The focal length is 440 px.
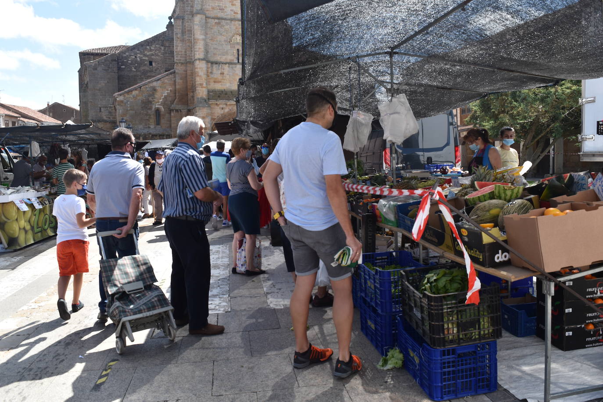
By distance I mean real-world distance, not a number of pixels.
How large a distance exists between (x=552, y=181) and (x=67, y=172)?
178 inches

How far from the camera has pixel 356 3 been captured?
4293 mm

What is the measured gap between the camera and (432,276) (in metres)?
3.11

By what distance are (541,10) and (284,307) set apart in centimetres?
390

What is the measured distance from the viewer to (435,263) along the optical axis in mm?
4582

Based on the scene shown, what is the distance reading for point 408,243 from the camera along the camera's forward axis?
5.82 m

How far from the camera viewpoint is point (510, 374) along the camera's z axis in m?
3.11

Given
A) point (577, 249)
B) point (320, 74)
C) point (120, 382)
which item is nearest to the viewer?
point (577, 249)

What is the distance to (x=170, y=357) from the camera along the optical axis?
142 inches

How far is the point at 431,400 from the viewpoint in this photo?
2.84 m

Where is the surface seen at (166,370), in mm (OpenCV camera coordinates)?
(-1026, 1294, 3371)

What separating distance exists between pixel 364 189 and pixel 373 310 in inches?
71.3

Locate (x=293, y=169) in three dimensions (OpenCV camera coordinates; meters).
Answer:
(-0.05, -0.22, 3.10)

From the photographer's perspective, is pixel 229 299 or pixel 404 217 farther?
pixel 229 299

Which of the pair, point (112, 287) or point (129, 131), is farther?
point (129, 131)

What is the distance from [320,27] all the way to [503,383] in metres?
3.84

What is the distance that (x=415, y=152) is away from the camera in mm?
10062

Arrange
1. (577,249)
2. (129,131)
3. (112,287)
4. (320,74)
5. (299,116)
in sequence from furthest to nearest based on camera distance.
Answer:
(299,116) → (320,74) → (129,131) → (112,287) → (577,249)

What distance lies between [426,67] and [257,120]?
4.61 m

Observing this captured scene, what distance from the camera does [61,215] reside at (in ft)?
14.8

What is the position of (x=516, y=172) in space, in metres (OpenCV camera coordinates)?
(2.05, -0.27, 4.21)

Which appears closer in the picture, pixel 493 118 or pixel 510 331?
pixel 510 331

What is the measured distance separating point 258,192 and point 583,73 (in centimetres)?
474
